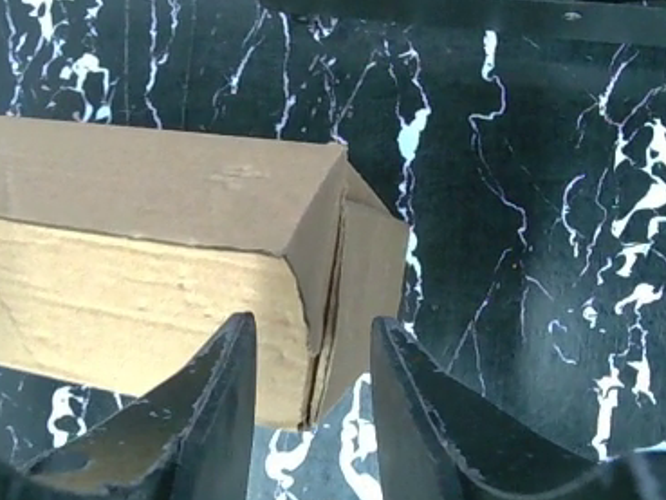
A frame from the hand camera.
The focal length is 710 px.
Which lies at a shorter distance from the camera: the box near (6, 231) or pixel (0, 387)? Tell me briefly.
Should be the box near (6, 231).

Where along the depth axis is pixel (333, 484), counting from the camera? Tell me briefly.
Pixel (333, 484) sits about 37.0 cm away.

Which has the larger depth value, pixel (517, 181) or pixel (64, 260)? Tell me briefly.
That would be pixel (517, 181).

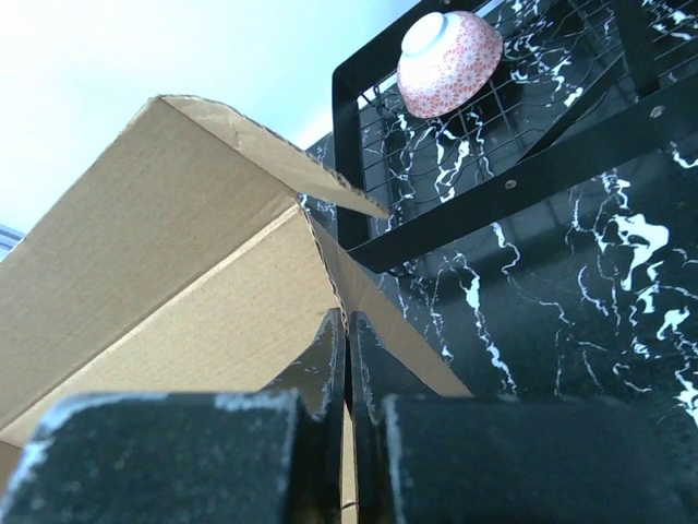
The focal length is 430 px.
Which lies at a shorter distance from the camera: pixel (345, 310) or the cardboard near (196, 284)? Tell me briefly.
Should be pixel (345, 310).

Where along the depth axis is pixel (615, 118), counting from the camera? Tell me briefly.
Pixel (615, 118) sits about 26.4 cm away.

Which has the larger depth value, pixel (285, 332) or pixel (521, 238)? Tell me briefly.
That would be pixel (521, 238).

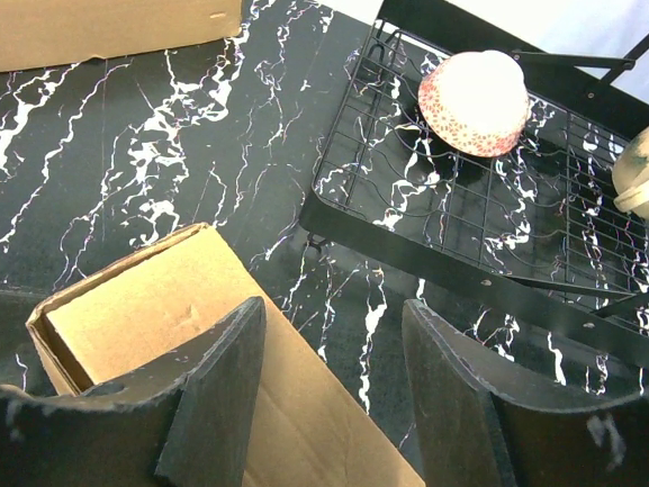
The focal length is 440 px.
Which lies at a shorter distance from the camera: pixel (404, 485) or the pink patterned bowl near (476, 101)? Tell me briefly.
Should be pixel (404, 485).

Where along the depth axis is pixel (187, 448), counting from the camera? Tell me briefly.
Pixel (187, 448) sits about 7.5 cm away.

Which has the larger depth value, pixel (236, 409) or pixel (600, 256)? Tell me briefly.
That would be pixel (600, 256).

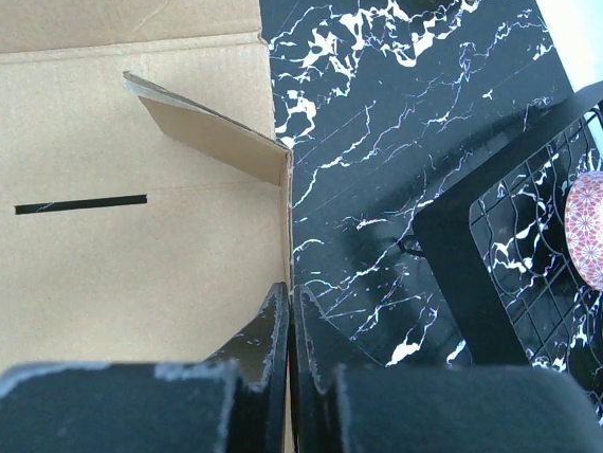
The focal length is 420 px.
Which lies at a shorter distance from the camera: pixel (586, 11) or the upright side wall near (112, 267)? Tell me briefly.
Should be the upright side wall near (112, 267).

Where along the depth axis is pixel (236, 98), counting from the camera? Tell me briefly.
Pixel (236, 98) sits about 18.8 cm away.

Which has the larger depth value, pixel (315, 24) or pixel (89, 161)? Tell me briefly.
That would be pixel (315, 24).

